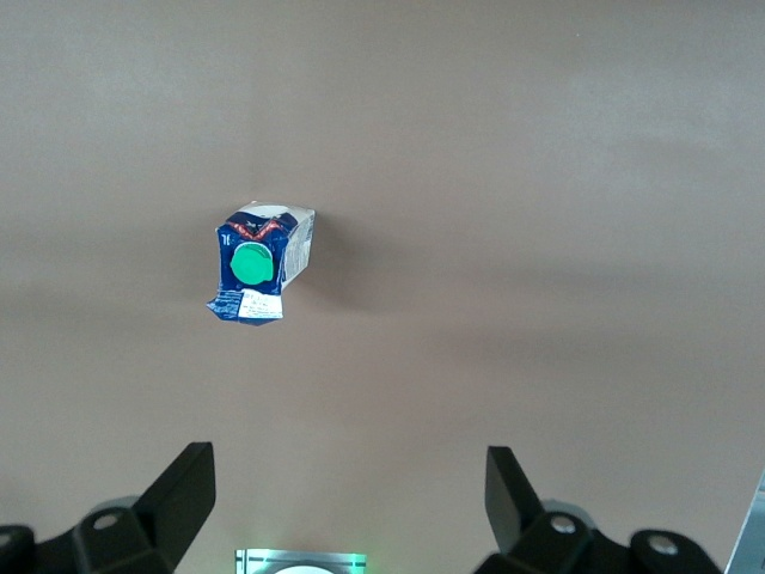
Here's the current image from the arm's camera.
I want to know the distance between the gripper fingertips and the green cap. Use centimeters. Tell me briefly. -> Something like 24.0 cm.
